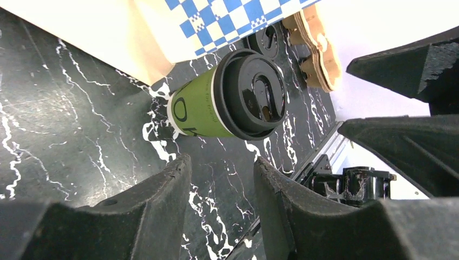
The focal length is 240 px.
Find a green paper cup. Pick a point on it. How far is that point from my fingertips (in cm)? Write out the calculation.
Where the fingertips would meet: at (221, 160), depth ≈ 14.9 cm
Green paper cup: at (214, 109), depth ≈ 20.6 cm
Forward = object depth - fingertip depth = 20.6 - 14.9 = 5.7 cm
Right of the fingertips ≈ -0.7 cm
Down from the fingertips ≈ -3.7 cm
Total distance = √(forward² + right² + down²) = √(5.7² + (-0.7)² + (-3.7)²) = 6.8 cm
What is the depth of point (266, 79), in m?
0.222
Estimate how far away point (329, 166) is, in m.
0.583
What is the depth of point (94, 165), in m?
0.223
